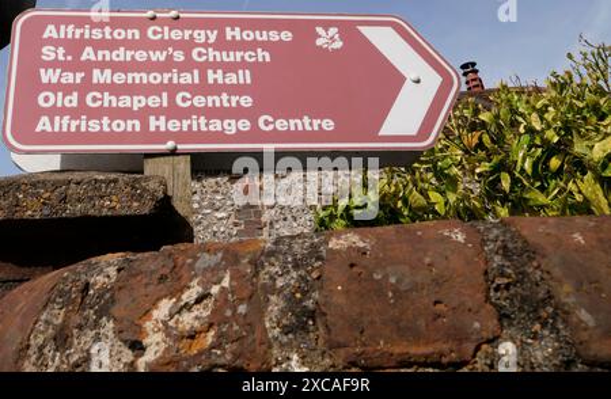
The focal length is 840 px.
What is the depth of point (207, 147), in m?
0.57
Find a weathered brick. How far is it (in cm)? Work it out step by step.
Location: (405, 296)
Edge pixels: (319, 303), (486, 288)
Size in the image = sqrt((486 - 319)^2 + (303 - 288)^2) = 168 px
Actual size: about 8.5 cm
Distance from the camera = focal length * actual size / size in the image = 840 * 8.5 / 168 = 42.5 cm
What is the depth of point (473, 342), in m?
0.41
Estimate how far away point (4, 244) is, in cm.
52.8
